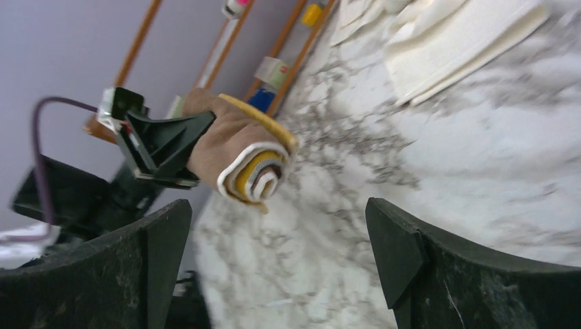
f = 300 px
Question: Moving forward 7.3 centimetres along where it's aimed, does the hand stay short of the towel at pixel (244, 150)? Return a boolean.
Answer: True

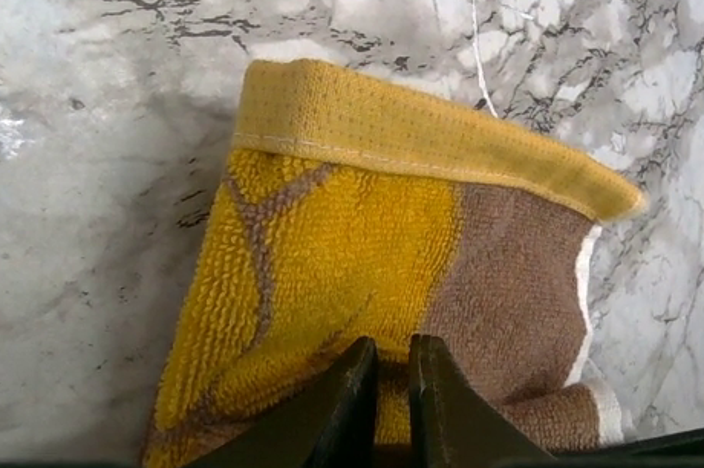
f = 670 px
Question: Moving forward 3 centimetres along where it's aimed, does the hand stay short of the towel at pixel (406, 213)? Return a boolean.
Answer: False

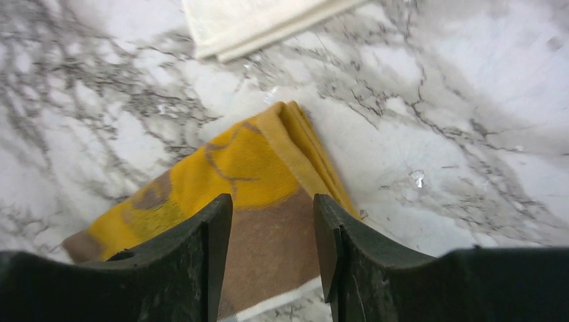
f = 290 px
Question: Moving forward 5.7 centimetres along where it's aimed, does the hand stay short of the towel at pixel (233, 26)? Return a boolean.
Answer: True

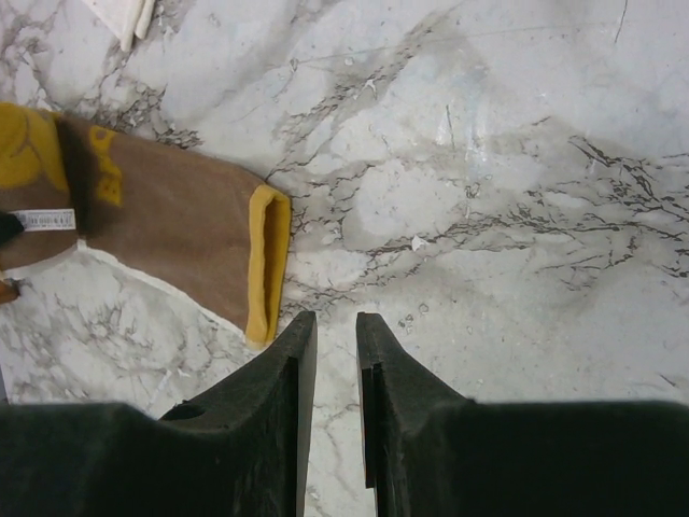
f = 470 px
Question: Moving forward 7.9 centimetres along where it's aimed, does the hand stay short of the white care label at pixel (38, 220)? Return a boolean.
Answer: True

